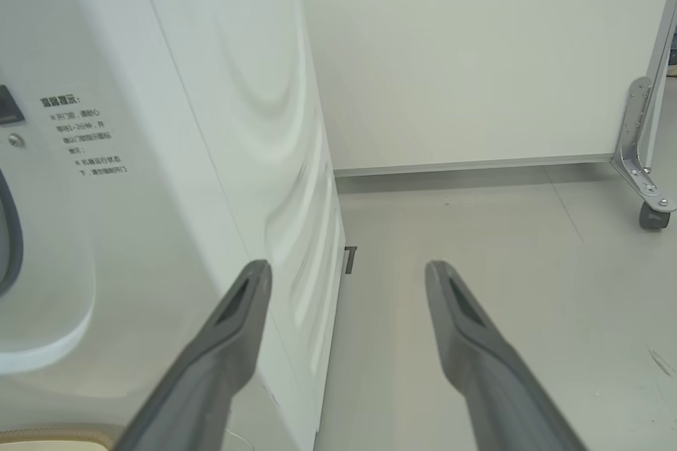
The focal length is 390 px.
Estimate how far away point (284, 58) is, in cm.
46.2
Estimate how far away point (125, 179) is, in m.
0.22
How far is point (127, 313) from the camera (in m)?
0.30
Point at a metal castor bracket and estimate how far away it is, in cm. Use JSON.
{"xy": [658, 205], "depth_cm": 68.1}
